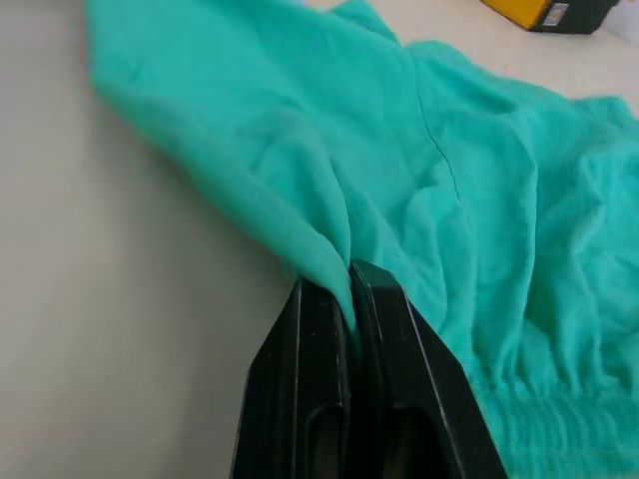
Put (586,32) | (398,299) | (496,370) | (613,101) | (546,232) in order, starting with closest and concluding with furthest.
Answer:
(398,299) < (496,370) < (546,232) < (613,101) < (586,32)

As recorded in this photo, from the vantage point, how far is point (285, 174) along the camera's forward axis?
0.397ft

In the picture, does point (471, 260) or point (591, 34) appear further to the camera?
point (591, 34)

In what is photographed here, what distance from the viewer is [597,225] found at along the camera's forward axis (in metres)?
0.161

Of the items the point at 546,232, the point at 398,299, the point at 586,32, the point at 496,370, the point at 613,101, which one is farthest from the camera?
the point at 586,32

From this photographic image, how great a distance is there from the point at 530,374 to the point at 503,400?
12 mm

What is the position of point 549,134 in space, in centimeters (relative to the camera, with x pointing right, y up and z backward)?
(12.6, 5.6, -21.1)

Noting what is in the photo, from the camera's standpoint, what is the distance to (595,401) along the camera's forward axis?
103 millimetres

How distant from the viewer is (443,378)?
6.1 centimetres

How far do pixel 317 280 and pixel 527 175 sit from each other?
145mm

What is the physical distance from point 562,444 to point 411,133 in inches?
5.84

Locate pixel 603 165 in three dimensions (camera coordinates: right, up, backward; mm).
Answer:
(143, 36, -192)

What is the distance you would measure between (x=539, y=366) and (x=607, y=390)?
0.019m

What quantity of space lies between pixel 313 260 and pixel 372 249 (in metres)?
0.041

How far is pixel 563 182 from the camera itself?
0.601 ft

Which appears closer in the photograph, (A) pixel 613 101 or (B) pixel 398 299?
(B) pixel 398 299

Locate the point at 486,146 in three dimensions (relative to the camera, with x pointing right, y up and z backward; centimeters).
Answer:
(8.5, 4.5, -19.5)

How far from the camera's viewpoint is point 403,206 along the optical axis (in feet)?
0.485

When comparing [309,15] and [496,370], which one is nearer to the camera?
[496,370]

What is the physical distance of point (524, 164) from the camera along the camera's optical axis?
0.182 m

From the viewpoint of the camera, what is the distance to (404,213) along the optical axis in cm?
14.0

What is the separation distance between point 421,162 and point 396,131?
0.026 meters

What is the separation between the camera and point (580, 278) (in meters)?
0.136
